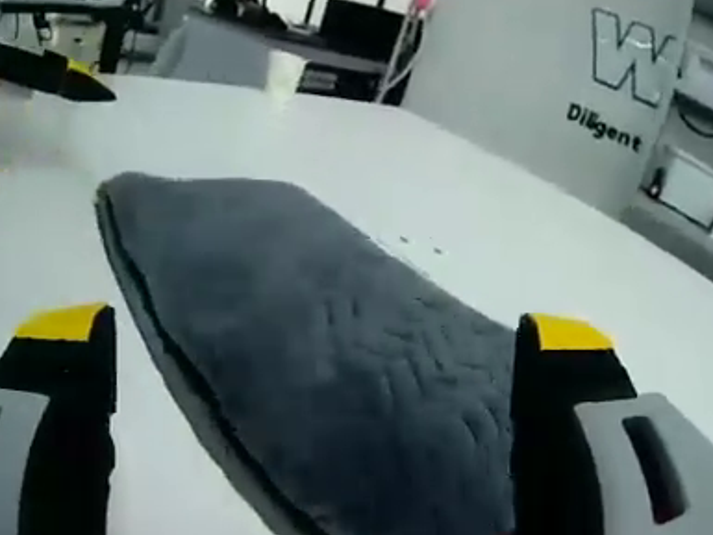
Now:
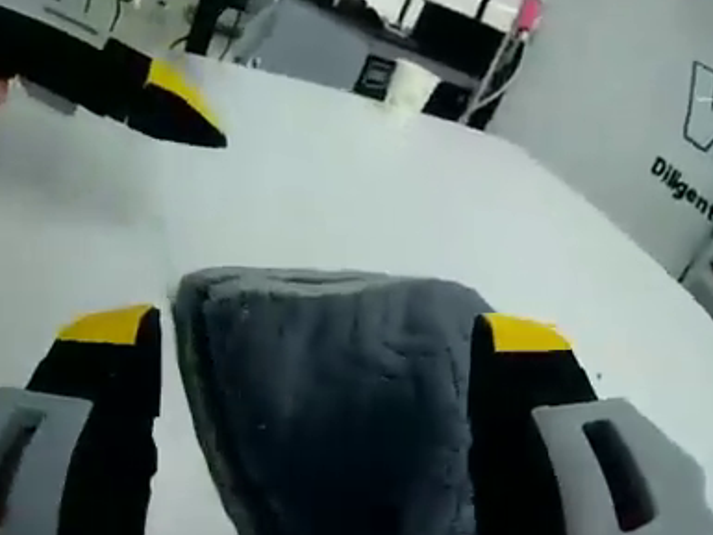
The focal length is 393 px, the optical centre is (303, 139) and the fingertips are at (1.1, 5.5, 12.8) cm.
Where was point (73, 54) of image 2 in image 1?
[28, 61]
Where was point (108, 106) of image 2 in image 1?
[52, 87]
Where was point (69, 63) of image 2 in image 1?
[27, 67]
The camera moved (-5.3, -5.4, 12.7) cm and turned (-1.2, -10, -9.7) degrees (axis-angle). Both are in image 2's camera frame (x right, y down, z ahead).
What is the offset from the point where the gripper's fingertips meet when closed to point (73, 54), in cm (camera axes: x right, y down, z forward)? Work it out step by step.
Same point in image 1: (28, 61)
Lens distortion: too large to triangulate
Depth by eye ≈ 14.3 cm
Right of the camera ≈ -9.8 cm
Down from the camera ≈ -3.6 cm
Offset = (right, down, depth) - fingertips = (-9.8, -3.6, 14.3) - (1.1, 5.5, 12.8) = (-10.9, -9.1, 1.5) cm
Is that point where the fingertips would close? no
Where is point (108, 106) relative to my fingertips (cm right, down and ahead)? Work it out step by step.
Same point in image 1: (52, 87)
Lens distortion: too large to triangulate
Depth by eye ≈ 16.1 cm
Right of the camera ≈ -8.8 cm
Down from the camera ≈ -1.5 cm
Offset = (right, down, depth) - fingertips = (-8.8, -1.5, 16.1) - (1.1, 5.5, 12.8) = (-9.9, -7.0, 3.3) cm
Is that point where the fingertips would close? no
